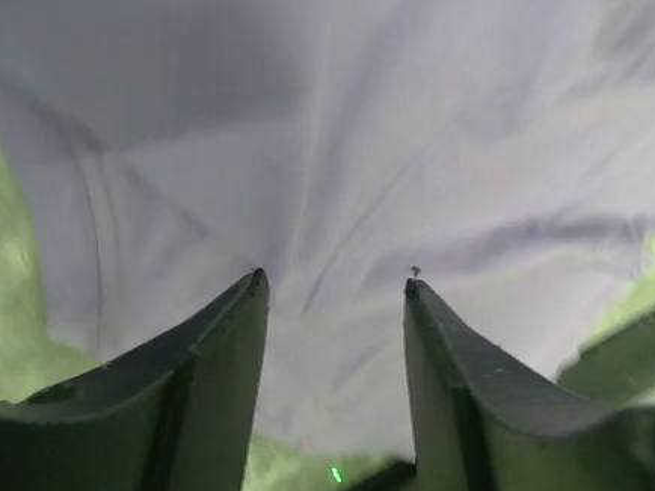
gripper approach offset of the fabric located at (341, 71):
0.09 meters
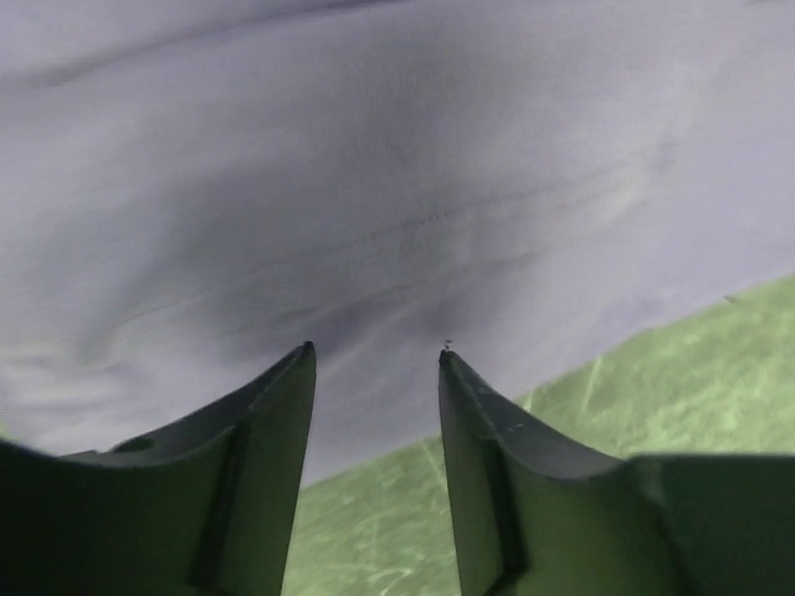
gripper approach offset of the fabric located at (526, 183):
0.05 meters
